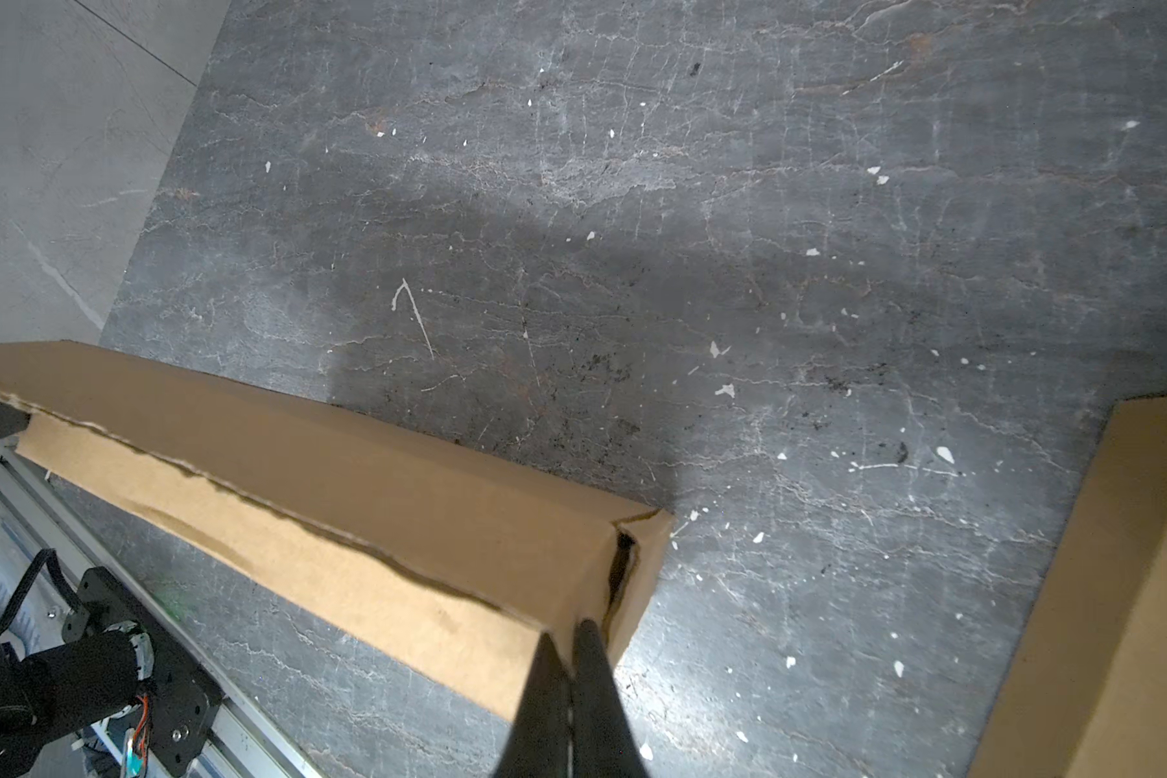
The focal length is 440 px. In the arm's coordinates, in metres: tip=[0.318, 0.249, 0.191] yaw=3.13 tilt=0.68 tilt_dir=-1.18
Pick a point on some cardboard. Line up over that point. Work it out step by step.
Cardboard: pixel (1090, 652)
Going straight down, the gripper lands at: (659, 523)
Gap right in the picture ~ 0.172 m
Gap up in the picture ~ -0.036 m
Picture right, in the arm's axes = (cos(yaw), sin(yaw)) = (cos(3.13), sin(3.13)) = (-1.000, 0.012)
Picture up, in the arm's axes = (-sin(yaw), cos(yaw)) = (-0.012, -1.000)
Move = gap right * picture right + gap up * picture up = 0.172 * (-1.000, 0.012) + (-0.036) * (-0.012, -1.000) = (-0.172, 0.038) m
Target = tip + move = (0.318, 0.249) + (-0.172, 0.038) = (0.146, 0.287) m
Length of the move = sqrt((-0.172)**2 + 0.038**2) = 0.176 m
Lined up before moving (within 0.02 m)? 0.176 >= 0.02, so no
